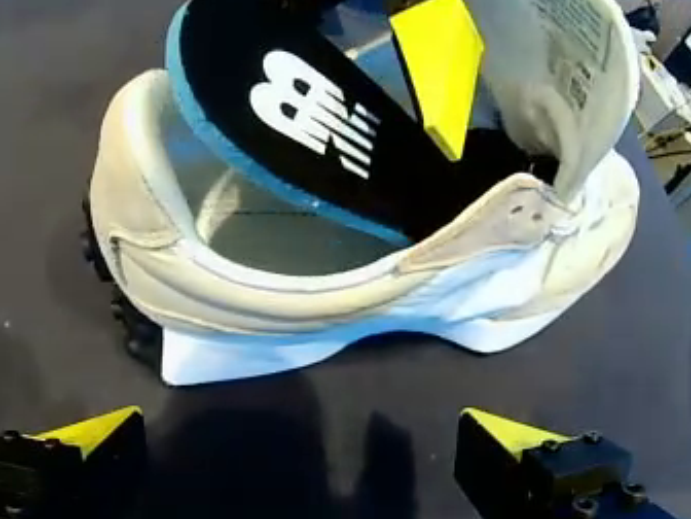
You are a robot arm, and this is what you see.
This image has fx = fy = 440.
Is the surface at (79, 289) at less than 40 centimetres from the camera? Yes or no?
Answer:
Yes.
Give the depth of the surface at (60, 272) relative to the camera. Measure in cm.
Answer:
18.3
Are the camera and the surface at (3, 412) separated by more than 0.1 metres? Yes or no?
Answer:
Yes.
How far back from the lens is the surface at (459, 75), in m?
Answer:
0.106
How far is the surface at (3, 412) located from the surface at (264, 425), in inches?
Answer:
5.0
